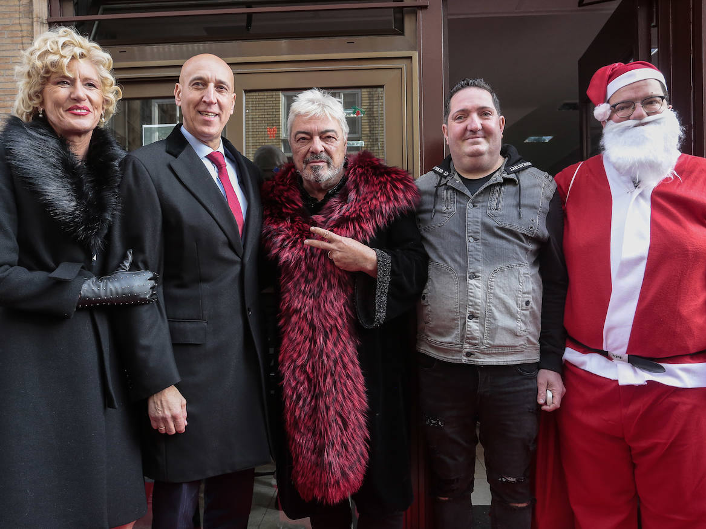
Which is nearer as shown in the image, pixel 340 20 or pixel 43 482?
pixel 43 482

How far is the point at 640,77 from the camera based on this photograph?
219cm

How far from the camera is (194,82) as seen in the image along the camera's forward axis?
2175 mm

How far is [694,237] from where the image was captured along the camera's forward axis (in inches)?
80.9

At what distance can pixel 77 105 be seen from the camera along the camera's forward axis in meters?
1.82

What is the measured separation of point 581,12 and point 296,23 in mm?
2253

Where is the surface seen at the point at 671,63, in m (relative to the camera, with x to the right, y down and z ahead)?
(2.01, -1.27, 3.10)

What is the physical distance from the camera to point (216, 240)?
1997mm

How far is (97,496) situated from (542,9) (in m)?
3.92

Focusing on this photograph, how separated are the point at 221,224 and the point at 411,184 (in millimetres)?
850

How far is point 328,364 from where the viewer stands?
81.4 inches

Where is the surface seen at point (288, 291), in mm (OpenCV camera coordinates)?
(-278, 117, 2134)

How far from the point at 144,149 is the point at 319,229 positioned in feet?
2.62

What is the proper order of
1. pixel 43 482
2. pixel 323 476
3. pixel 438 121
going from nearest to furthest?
pixel 43 482 < pixel 323 476 < pixel 438 121

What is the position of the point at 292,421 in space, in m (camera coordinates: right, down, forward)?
(-0.26, 0.67, 2.11)

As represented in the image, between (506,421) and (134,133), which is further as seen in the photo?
(134,133)

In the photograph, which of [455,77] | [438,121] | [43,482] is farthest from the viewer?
[455,77]

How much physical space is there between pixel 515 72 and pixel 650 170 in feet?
17.4

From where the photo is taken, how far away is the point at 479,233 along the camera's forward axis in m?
2.24

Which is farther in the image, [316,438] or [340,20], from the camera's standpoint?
[340,20]

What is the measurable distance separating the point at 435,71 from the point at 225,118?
1.45 meters

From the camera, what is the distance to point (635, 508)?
2.21 m

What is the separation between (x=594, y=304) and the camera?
218cm
